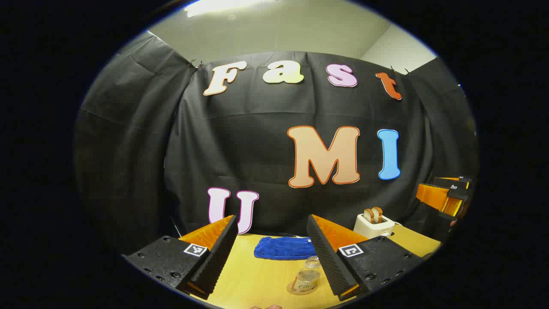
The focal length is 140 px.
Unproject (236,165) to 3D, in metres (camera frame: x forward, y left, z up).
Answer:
(0.613, 0.175, -0.045)

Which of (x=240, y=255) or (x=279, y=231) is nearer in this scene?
(x=240, y=255)

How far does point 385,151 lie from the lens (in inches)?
20.55

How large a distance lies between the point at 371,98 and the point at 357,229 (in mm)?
764

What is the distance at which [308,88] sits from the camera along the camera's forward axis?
61.3cm

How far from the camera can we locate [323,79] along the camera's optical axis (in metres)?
0.611

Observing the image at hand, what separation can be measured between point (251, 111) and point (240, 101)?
9.7 centimetres

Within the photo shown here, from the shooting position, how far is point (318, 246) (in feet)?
0.298

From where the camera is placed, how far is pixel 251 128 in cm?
61.1

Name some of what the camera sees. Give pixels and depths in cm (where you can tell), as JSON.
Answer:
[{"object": "white toaster", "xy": [370, 227], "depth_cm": 34.0}, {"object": "folded blue cloth", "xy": [284, 248], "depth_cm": 43.5}, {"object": "clear water bottle", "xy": [305, 278]}, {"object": "wooden table", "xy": [257, 274]}]

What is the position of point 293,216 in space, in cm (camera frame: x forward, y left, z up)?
(58.7, -9.0, -31.8)

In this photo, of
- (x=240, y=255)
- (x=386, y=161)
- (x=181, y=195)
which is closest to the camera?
(x=240, y=255)

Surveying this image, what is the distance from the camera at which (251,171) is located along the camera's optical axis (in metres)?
0.607

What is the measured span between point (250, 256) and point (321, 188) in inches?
17.69

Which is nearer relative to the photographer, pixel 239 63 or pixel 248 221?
pixel 248 221

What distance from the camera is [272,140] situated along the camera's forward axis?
0.604 metres

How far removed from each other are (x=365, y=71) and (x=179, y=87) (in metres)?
1.255

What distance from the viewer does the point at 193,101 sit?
2.168 ft
